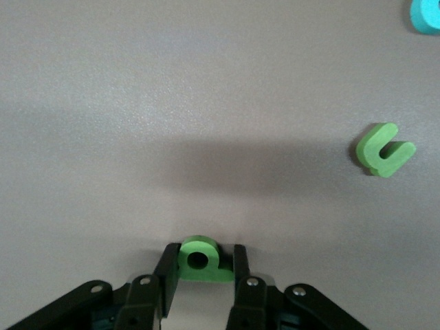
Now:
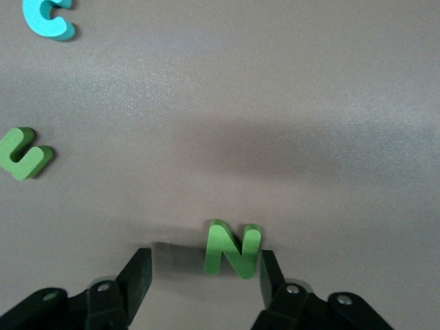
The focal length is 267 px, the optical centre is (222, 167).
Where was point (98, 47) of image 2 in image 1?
out of view
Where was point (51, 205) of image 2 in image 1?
[395, 205]
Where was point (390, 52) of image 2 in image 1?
out of view
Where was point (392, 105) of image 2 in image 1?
out of view
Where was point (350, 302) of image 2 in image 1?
on the gripper
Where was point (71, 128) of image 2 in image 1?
[429, 124]
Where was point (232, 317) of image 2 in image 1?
out of view
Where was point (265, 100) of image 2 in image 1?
out of view
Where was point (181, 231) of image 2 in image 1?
out of view
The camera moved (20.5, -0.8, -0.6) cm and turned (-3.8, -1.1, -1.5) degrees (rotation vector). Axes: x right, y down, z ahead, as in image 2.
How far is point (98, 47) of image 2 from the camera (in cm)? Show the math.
In image 1: out of view, so can't triangulate
Depth ~ 14.2 cm
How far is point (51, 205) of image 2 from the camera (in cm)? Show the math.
In image 1: (395, 205)
Lens distortion: small
Without the rotation = (395, 205) rotated by (3.8, 1.1, 1.5) degrees = (400, 192)
Disparity in x = 400 - 51 = 349 px
Pixels from centre = 400 - 222 = 178 px
Depth = (focal length * move right - pixels from centre * move ahead) / disparity = (267 * 20.5 - 178 * (-0.6)) / 349 = (5473.5 - (-106.8)) / 349 = 5580.3 / 349 = 16.0 cm
